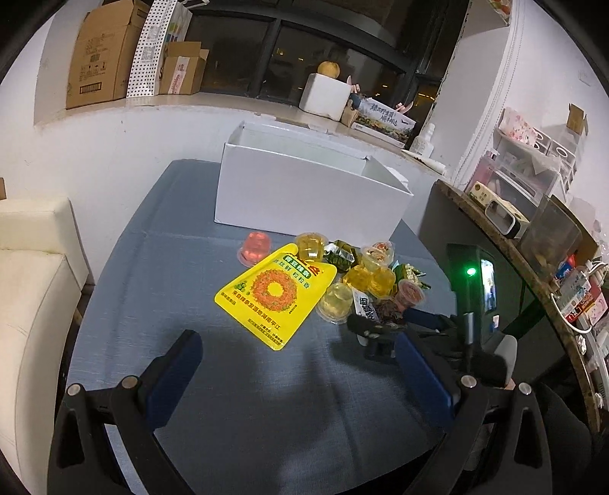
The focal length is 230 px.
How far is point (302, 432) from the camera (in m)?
0.158
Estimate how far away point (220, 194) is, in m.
0.292
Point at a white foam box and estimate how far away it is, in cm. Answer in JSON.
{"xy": [288, 179], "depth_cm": 28.8}
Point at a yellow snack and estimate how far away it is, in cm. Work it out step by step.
Pixel: (276, 294)
Opposite edges: (252, 267), (309, 312)
Span in pixels = √((309 − 252)² + (312 − 267)²) = 73 px
True span ≈ 8.1 cm
Distance from the camera = focal length × true span / span in pixels = 230 × 8.1 / 73 = 25.5 cm
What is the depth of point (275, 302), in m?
0.239
